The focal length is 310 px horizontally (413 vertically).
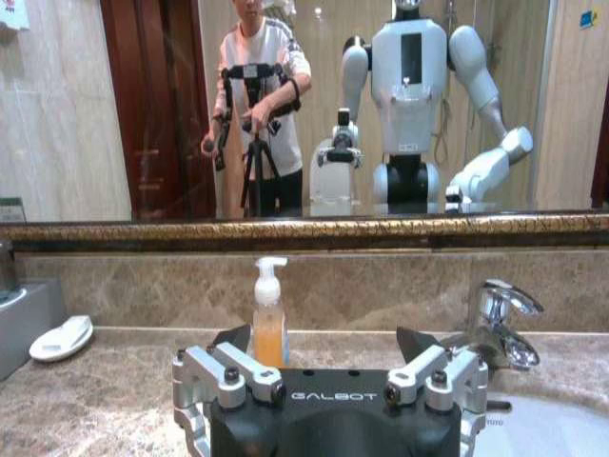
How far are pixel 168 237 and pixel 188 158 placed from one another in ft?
5.029

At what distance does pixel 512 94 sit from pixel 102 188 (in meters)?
2.494

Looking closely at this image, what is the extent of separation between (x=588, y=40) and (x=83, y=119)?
2375mm

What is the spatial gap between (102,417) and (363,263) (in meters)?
0.462

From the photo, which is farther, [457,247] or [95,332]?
[95,332]

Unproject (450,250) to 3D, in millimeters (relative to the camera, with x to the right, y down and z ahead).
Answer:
(261, 27, 566)

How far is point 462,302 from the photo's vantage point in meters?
0.585

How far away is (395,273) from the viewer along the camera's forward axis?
58.4 centimetres

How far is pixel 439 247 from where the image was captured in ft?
1.868

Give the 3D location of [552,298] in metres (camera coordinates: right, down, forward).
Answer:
(0.451, 0.094, 0.569)

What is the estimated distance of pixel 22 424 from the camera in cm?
46.2

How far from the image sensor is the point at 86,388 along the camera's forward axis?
514 millimetres

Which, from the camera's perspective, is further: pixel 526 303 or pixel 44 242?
pixel 44 242

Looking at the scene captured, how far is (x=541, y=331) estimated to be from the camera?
0.584 metres

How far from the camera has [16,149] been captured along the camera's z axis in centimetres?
86.9

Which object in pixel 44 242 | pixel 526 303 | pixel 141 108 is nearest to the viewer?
pixel 526 303

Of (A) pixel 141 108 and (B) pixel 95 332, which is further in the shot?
(A) pixel 141 108

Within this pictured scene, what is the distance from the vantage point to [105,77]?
116.0 cm

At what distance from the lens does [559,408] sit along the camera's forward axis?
460 millimetres

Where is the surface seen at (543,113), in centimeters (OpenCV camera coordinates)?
(142.3, -53.2, 186.1)

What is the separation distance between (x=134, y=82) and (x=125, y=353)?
1.638m

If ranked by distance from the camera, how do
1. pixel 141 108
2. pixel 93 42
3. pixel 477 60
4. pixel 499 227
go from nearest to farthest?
pixel 499 227 → pixel 477 60 → pixel 93 42 → pixel 141 108

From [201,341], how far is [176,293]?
0.088m
